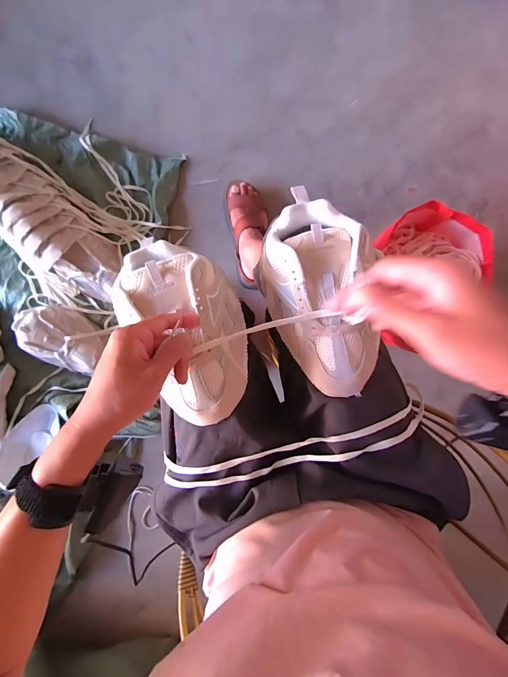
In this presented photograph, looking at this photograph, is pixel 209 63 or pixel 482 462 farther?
pixel 209 63

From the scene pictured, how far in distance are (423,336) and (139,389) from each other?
0.780ft

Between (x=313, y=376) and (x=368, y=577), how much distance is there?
208 mm

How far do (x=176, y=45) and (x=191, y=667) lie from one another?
123.5 centimetres

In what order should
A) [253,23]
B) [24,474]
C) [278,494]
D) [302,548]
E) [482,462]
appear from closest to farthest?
[24,474]
[302,548]
[278,494]
[482,462]
[253,23]

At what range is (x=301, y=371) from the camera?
16.20 inches

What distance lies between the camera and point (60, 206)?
0.752 meters

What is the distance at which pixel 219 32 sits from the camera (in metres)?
0.843

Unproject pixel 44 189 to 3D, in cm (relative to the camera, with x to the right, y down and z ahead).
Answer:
(-50.1, -35.7, 75.4)

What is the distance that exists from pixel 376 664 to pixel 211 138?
1061 mm

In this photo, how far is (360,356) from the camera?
37.1 centimetres

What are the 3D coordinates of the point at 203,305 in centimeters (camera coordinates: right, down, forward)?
(-5.7, -3.8, 36.1)

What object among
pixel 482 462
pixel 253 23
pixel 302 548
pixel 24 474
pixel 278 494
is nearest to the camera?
pixel 24 474

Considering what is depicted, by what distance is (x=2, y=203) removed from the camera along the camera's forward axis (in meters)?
0.672

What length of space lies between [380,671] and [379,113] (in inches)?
43.18

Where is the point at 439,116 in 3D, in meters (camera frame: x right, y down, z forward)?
(0.509, -0.608, 0.863)

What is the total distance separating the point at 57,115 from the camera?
84.1 centimetres

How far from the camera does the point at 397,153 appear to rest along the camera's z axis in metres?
0.847

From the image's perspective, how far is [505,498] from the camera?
41.4cm

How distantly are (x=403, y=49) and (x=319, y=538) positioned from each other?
46.07 inches

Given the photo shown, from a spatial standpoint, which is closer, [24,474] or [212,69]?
[24,474]

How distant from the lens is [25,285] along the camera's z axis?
0.835m

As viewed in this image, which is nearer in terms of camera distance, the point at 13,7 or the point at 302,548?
the point at 302,548
